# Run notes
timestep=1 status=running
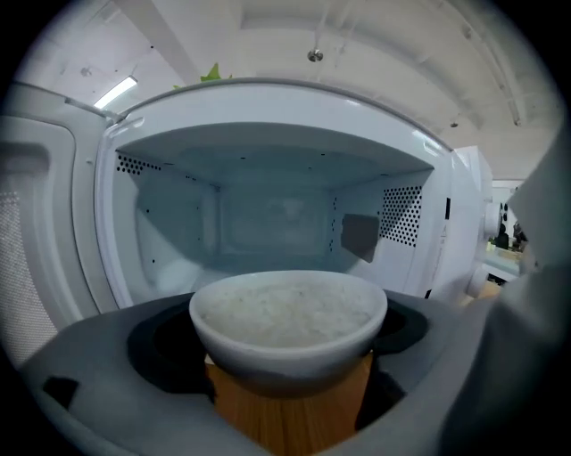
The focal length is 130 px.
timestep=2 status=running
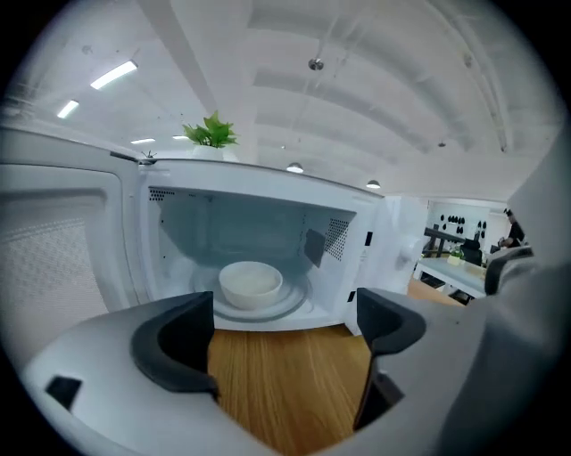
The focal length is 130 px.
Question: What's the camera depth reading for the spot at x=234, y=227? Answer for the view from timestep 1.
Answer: 12.7 inches

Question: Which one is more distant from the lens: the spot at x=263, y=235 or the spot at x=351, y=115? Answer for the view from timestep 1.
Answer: The spot at x=263, y=235

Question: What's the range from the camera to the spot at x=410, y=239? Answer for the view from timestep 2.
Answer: 6.5 inches

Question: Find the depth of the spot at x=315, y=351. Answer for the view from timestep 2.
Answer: 6.8 inches

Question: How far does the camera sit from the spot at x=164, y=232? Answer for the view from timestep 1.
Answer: 5.7 inches

